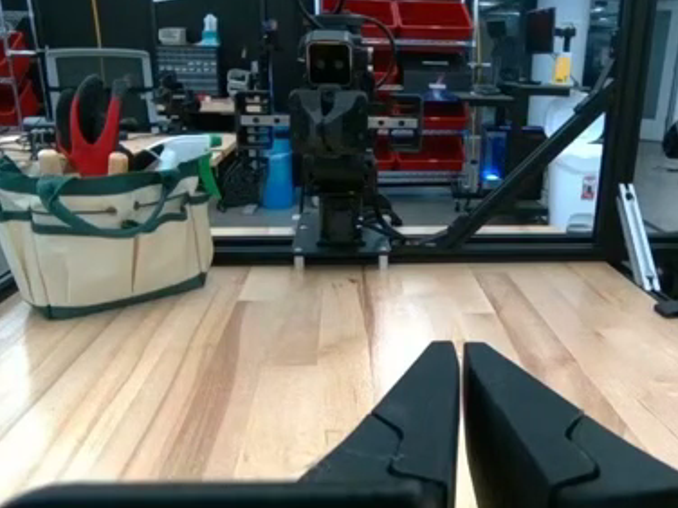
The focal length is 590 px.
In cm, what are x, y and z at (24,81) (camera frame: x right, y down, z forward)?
(-221.8, -122.1, 445.7)

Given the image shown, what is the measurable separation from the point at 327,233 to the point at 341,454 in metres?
0.699

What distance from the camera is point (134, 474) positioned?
378 millimetres

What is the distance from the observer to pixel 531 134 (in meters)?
3.883

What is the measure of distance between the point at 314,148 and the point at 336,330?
0.176 meters

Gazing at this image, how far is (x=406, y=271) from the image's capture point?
73.6 centimetres

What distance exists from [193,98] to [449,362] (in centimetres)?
315.0

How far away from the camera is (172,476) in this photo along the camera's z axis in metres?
0.374

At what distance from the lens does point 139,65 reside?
9.981 feet

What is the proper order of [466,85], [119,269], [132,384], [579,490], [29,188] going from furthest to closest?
[466,85] → [119,269] → [29,188] → [132,384] → [579,490]

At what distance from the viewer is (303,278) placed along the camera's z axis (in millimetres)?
714

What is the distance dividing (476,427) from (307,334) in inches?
19.28

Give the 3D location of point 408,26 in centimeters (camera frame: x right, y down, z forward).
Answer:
(51.9, -167.6, 430.3)

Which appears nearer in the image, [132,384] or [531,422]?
[531,422]

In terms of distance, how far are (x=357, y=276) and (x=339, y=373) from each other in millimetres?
237

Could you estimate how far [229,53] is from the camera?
470.7 cm

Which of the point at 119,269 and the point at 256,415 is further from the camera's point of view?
the point at 119,269

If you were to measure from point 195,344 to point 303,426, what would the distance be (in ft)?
0.560

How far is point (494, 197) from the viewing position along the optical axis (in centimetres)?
73.5

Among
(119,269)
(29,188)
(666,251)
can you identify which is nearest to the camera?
(29,188)

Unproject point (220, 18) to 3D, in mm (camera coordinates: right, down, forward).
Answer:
(-889, -1803, 4658)

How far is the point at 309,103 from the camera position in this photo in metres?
0.565

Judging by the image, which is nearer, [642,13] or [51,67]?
[642,13]
